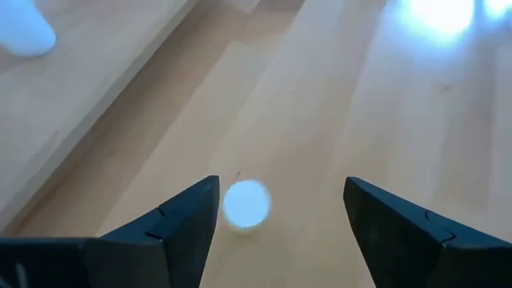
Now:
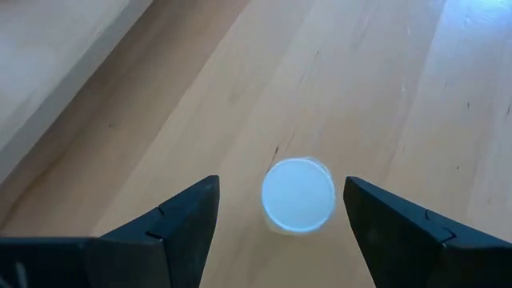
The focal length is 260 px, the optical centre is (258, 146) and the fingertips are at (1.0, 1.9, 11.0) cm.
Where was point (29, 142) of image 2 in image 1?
[51, 169]
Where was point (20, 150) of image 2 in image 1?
[45, 175]
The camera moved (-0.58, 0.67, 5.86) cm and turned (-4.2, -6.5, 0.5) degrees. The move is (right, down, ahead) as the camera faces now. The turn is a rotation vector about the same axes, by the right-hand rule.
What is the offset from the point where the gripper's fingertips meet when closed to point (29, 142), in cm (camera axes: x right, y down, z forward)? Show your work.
In image 1: (51, 169)
Lens distortion: small
Without the rotation = (51, 169) rotated by (4.2, 6.5, -0.5) degrees = (96, 150)
Disparity in x = 96 - 29 = 67 px
Pixels from centre = 96 - 258 = -162 px
Depth = (focal length * move right - pixels from centre * move ahead) / disparity = (260 * (-0.58) - (-162) * 5.86) / 67 = (-150.8 - (-949.32)) / 67 = 798.52 / 67 = 11.9 cm
Right of the camera: about -10.7 cm
Down from the camera: about -0.2 cm
Offset = (right, down, depth) - fingertips = (-10.7, -0.2, 11.9) - (1.0, 1.9, 11.0) = (-11.7, -2.1, 0.9) cm
Between the fingers? no
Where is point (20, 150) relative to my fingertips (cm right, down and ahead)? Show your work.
In image 1: (45, 175)
Lens distortion: small
Without the rotation = (45, 175) rotated by (4.2, 6.5, -0.5) degrees = (91, 156)
Disparity in x = 91 - 20 = 71 px
Pixels from centre = 91 - 258 = -167 px
Depth = (focal length * move right - pixels from centre * move ahead) / disparity = (260 * (-0.58) - (-167) * 5.86) / 71 = (-150.8 - (-978.62)) / 71 = 827.82 / 71 = 11.7 cm
Right of the camera: about -10.9 cm
Down from the camera: about 0.2 cm
Offset = (right, down, depth) - fingertips = (-10.9, 0.2, 11.7) - (1.0, 1.9, 11.0) = (-11.9, -1.7, 0.7) cm
Between the fingers? no
